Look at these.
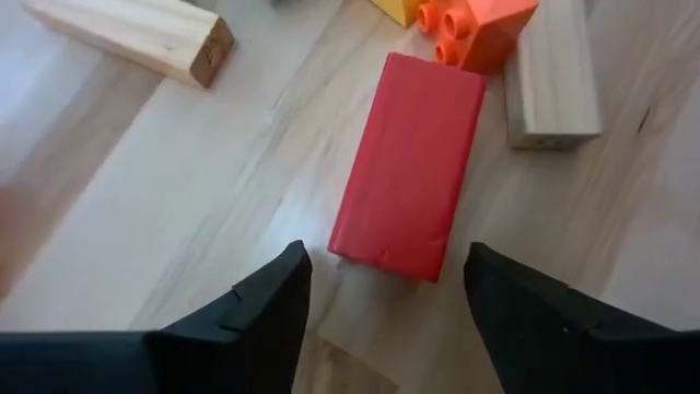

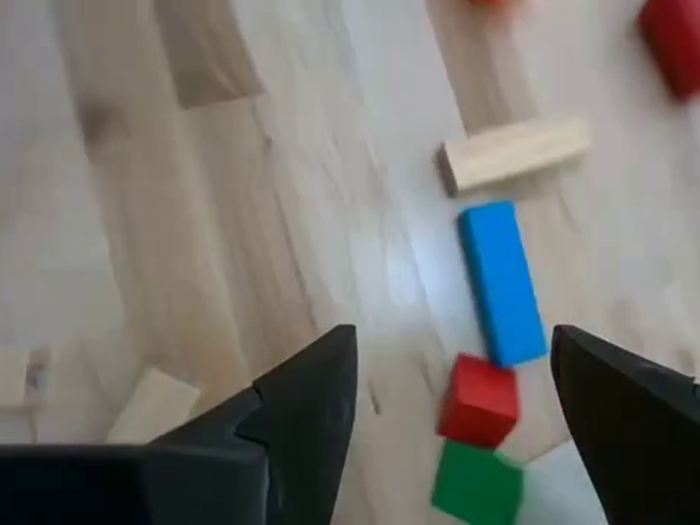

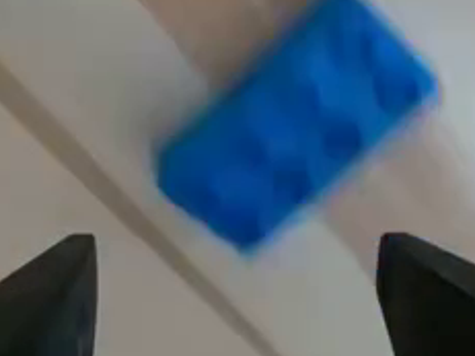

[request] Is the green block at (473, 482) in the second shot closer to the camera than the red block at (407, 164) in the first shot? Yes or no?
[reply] No.
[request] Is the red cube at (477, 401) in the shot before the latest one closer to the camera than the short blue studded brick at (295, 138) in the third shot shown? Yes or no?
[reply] No.
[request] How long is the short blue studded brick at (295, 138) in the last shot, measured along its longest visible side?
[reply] 0.067 m.
